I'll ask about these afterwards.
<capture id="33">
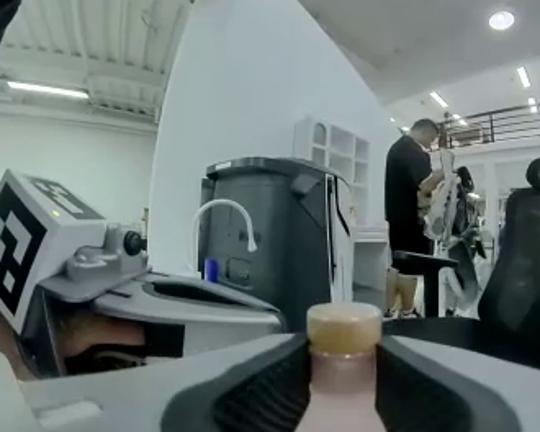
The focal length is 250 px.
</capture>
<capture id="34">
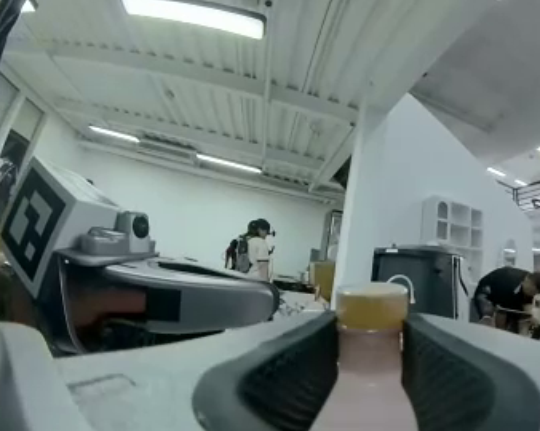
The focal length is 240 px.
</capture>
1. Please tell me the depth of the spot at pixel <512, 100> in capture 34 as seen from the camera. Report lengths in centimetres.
372
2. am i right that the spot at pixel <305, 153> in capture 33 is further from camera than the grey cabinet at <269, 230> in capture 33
Yes.
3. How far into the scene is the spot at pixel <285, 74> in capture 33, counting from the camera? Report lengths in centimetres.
252
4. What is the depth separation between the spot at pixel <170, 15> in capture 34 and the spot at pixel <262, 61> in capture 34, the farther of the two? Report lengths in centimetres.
70
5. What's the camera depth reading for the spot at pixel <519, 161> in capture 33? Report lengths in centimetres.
341
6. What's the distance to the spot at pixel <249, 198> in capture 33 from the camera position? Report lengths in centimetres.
114
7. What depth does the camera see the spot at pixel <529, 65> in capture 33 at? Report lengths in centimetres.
344
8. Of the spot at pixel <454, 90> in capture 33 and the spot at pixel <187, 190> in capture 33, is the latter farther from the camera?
No.
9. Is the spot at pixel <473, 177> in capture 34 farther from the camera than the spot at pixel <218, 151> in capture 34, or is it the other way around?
spot at pixel <218, 151> in capture 34
